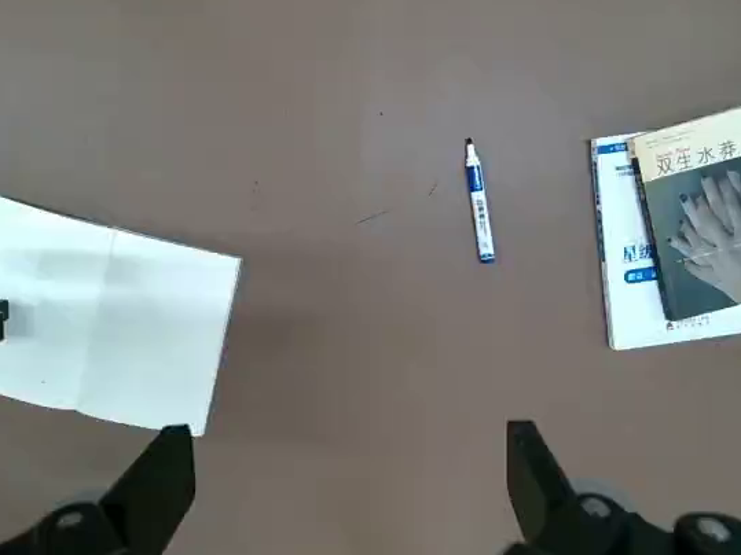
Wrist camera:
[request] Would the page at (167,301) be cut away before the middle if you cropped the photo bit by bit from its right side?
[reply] no
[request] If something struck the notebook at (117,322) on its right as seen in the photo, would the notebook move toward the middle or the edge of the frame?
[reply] the edge
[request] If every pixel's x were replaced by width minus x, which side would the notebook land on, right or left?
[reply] right
